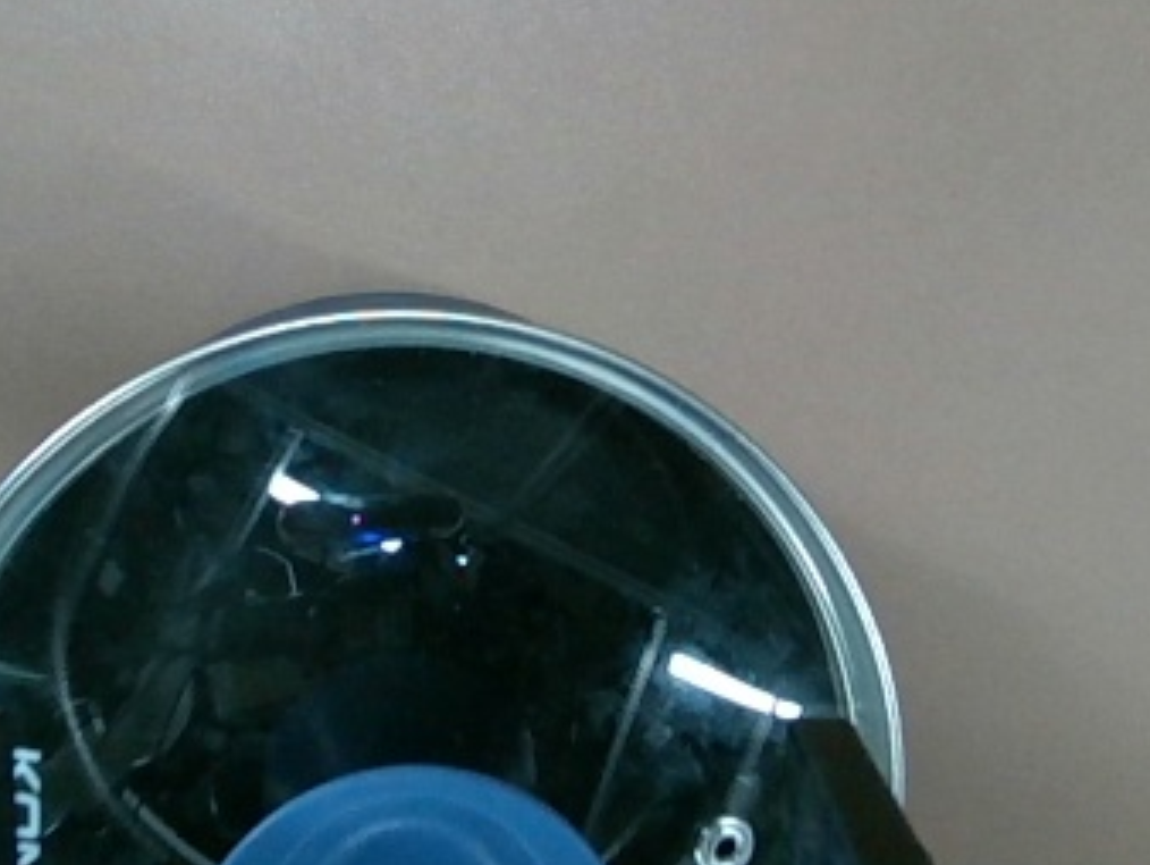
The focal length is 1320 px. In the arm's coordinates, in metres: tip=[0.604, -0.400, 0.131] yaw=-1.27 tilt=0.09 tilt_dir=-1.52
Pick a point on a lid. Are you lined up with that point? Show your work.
Lid: at (358, 536)
Spot straight below the gripper: (395, 557)
Offset right in the image ≈ -0.006 m
Offset up in the image ≈ 0.004 m
Image right, in the arm's axes = (cos(yaw), sin(yaw)) = (cos(-1.27), sin(-1.27)) = (0.296, -0.955)
Image up, in the arm's axes = (-sin(yaw), cos(yaw)) = (0.955, 0.296)
Move = offset right × image right + offset up × image up = -0.006 × (0.296, -0.955) + 0.004 × (0.955, 0.296) = (0.002, 0.007) m
Goal = tip + move = (0.604, -0.400) + (0.002, 0.007) = (0.606, -0.393) m
Distance to move = √(0.002² + 0.007²) = 0.007 m
Lined up (within 0.02 m)? 0.007 < 0.02, so yes
